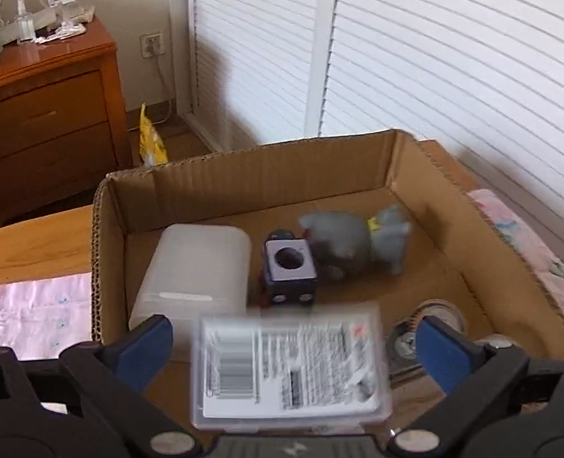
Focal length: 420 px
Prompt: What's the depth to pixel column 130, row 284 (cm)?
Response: 28.2 cm.

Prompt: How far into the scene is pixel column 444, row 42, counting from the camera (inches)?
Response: 19.4 in.

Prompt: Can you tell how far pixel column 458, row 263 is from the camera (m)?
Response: 0.296 m.

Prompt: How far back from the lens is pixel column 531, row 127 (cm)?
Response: 43.0 cm.

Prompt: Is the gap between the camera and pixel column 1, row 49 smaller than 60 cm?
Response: No.

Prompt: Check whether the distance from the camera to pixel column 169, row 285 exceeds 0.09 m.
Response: Yes.

